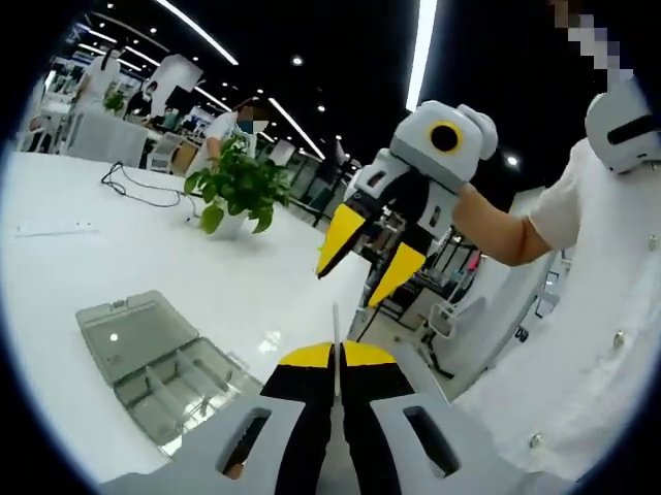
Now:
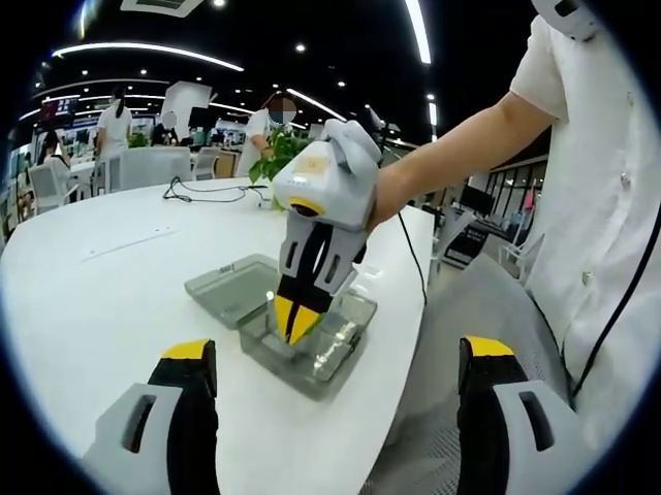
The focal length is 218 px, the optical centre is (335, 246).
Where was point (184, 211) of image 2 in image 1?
[113, 206]
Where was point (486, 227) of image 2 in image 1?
[423, 281]
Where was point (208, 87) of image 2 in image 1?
[200, 70]
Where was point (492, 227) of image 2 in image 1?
[429, 281]
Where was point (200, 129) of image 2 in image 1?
[176, 111]
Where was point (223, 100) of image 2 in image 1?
[208, 88]
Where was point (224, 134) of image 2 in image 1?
[197, 124]
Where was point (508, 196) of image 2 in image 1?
[452, 253]
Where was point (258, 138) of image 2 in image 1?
[213, 143]
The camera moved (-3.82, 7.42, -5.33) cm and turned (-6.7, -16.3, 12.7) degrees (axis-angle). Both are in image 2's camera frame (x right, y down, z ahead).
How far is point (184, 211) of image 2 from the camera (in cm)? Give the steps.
In image 1: (113, 206)
Lens distortion: too large to triangulate
Depth by eye ≈ 55.4 cm
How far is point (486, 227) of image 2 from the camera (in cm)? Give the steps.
In image 1: (423, 281)
Lens distortion: too large to triangulate
Depth by eye ≈ 242.2 cm
